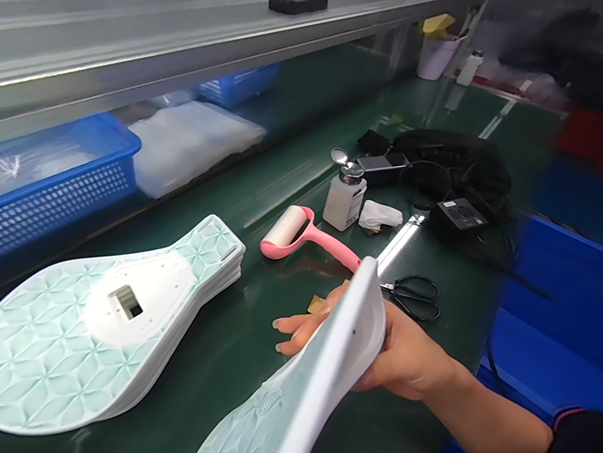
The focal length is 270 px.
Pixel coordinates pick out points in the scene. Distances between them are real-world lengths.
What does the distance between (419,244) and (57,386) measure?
0.540m

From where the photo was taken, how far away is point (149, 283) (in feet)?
1.039

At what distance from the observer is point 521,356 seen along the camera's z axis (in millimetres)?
870

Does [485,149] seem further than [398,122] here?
No

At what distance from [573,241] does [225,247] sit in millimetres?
826

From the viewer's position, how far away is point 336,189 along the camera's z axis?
0.483m

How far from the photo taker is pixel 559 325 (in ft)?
2.599

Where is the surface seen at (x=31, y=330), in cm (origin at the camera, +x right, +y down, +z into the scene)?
(-26.9, 10.3, 26.7)

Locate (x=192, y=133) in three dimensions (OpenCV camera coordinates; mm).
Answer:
(-265, -225, 653)

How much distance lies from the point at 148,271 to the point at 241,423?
0.733ft

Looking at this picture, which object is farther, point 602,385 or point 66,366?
point 602,385

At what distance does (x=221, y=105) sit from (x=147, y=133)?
245 millimetres

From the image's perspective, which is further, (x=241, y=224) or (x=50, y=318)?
(x=241, y=224)

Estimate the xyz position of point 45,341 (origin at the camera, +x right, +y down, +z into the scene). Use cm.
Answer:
(-25.1, 11.2, 26.4)

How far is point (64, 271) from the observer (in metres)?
0.314

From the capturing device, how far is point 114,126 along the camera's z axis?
521 millimetres

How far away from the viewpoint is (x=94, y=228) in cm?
52.9

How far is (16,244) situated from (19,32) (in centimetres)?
36.2

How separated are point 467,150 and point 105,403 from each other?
2.437 feet

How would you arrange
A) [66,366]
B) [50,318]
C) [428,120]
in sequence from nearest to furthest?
[66,366]
[50,318]
[428,120]

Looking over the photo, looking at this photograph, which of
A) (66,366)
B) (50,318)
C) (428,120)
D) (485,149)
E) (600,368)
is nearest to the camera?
(66,366)

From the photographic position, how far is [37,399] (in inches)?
9.10

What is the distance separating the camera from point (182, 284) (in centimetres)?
31.4
